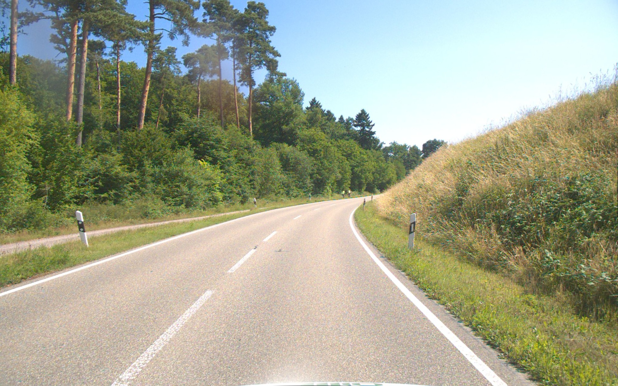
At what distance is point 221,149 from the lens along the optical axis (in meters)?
57.7

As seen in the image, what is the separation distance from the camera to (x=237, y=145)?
203 ft

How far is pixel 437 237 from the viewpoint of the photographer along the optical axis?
15817mm

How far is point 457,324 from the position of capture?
608 centimetres

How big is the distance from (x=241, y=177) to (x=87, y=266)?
4922cm

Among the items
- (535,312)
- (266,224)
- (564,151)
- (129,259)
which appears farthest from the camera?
(266,224)

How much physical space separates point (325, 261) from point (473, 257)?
333 centimetres

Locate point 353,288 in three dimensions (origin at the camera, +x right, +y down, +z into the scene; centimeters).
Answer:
(61, 148, 819)

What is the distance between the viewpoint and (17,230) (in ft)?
77.6

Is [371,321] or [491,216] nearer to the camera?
[371,321]

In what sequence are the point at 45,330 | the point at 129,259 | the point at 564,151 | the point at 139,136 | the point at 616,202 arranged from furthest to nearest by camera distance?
the point at 139,136
the point at 564,151
the point at 129,259
the point at 616,202
the point at 45,330

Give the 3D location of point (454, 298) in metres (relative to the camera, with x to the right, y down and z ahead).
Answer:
(1.93, 1.42, 7.14)

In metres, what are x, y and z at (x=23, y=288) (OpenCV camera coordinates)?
(-4.52, 1.46, 8.08)

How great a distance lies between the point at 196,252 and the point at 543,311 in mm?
8692

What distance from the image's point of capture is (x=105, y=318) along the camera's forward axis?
6.16 m

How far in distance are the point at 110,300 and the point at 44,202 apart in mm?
24829

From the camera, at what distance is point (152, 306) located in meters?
6.92

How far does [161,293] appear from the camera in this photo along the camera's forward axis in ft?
25.5

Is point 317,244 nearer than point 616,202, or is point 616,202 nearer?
point 616,202

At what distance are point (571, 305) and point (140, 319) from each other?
5500 mm

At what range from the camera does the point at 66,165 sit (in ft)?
99.8

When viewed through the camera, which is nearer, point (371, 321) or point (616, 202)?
point (371, 321)

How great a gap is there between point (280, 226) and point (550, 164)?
484 inches
